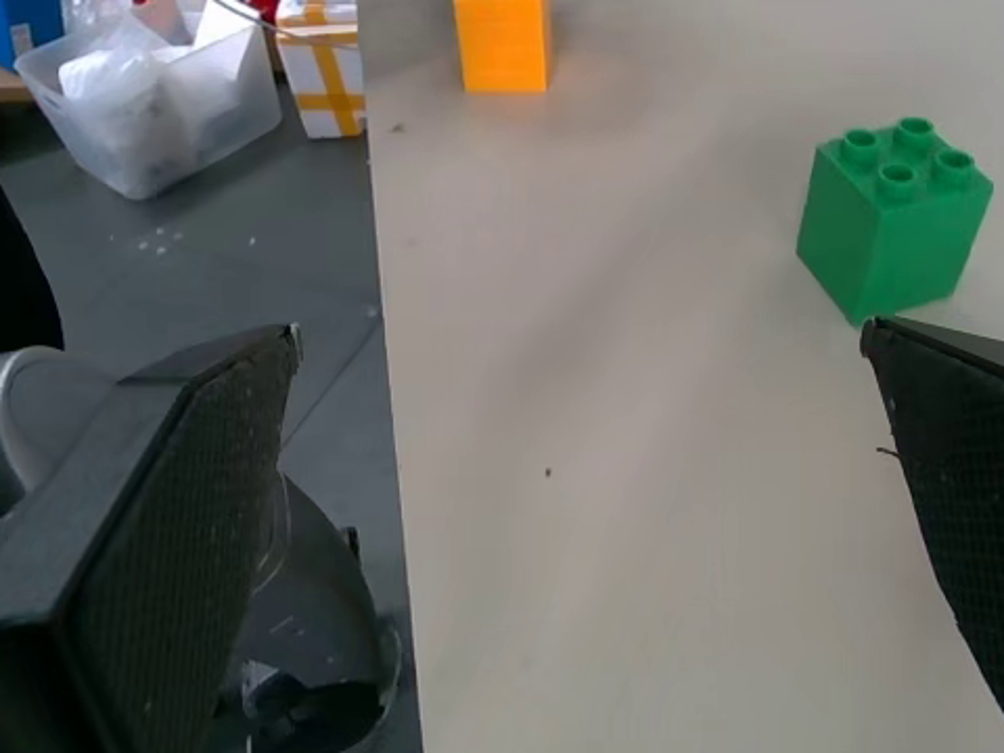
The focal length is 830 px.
The estimated width of the green cube at (898, 199) is 0.048 meters.
